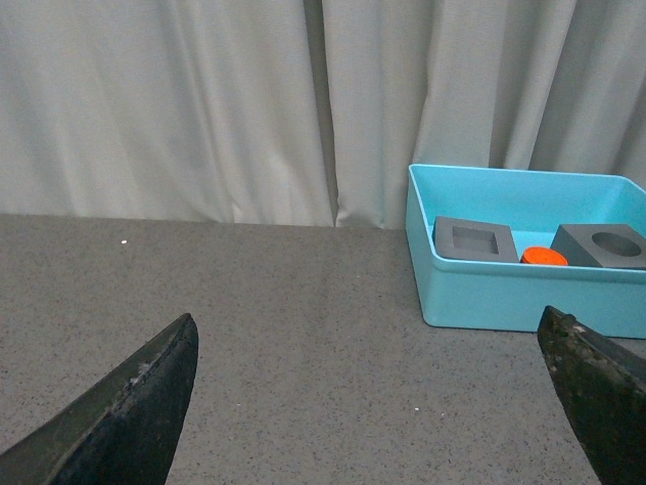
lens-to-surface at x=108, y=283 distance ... 51.7 centimetres.
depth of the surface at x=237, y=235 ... 62.1 centimetres.
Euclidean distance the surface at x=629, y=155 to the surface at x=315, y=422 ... 60.1 centimetres.
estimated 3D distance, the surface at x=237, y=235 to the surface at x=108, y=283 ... 18.8 centimetres.
